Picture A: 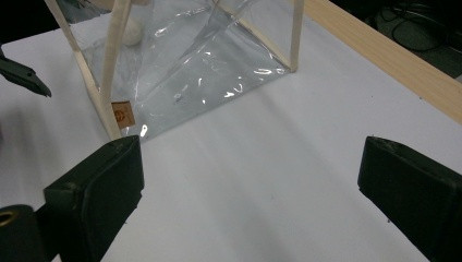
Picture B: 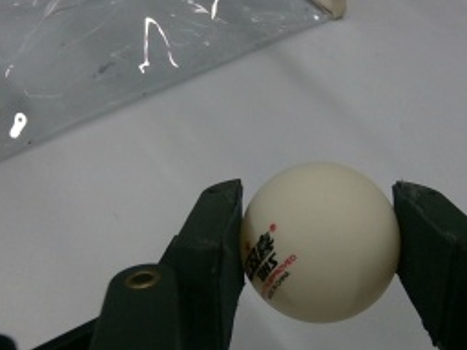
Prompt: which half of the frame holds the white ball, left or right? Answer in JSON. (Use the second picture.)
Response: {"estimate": "right"}

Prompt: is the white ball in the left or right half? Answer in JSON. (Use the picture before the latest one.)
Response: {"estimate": "left"}

